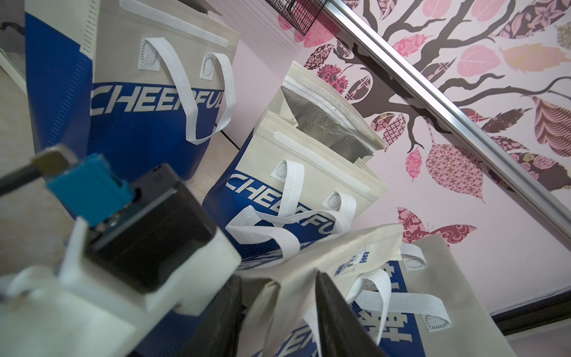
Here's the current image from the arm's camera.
Taking depth into account, pixel (459,91) and pixel (340,47) are 11 in apart.
For pixel (366,144) versus pixel (459,91), closer to the camera is pixel (366,144).
Pixel (377,154) is at a depth of 21 in.
The scene depth at pixel (340,47) is 19 in.
